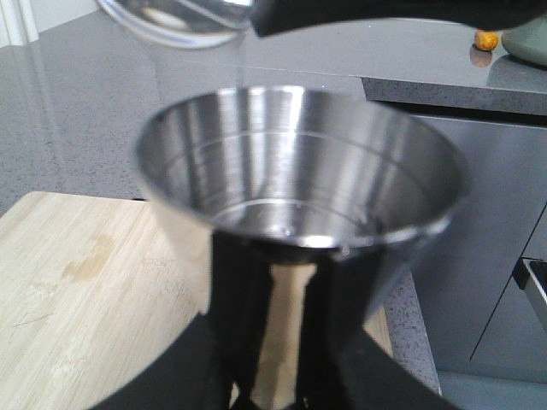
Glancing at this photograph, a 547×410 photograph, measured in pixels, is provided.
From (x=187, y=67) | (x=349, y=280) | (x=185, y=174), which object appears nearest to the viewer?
(x=349, y=280)

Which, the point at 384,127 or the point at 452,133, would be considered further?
the point at 452,133

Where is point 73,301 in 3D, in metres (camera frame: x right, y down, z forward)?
(-0.119, 0.068, 0.253)

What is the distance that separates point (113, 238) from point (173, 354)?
0.249 m

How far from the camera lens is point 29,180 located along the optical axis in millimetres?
393

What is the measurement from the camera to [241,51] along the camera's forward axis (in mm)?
821

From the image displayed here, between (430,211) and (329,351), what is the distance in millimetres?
52

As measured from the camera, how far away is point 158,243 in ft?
0.987

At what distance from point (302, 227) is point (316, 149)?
2.8 cm

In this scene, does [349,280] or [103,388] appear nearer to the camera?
[349,280]

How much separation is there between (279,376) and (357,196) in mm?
67

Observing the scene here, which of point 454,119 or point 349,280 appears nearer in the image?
point 349,280

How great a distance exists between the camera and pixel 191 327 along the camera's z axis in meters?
0.081

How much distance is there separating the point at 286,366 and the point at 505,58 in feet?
3.330

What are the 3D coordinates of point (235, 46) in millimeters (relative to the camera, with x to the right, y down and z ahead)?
(-77, -283, 846)

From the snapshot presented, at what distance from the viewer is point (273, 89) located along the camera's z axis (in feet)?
0.412

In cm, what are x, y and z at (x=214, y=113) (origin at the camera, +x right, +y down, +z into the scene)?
(-1.7, -2.1, 12.1)

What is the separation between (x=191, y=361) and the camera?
0.232 ft

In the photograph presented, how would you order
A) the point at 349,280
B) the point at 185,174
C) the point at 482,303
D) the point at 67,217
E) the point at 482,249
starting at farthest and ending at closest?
1. the point at 482,303
2. the point at 482,249
3. the point at 67,217
4. the point at 185,174
5. the point at 349,280

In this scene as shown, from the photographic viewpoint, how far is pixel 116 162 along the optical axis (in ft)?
1.410

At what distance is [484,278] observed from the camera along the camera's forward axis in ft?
3.115

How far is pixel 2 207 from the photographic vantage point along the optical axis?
0.355m
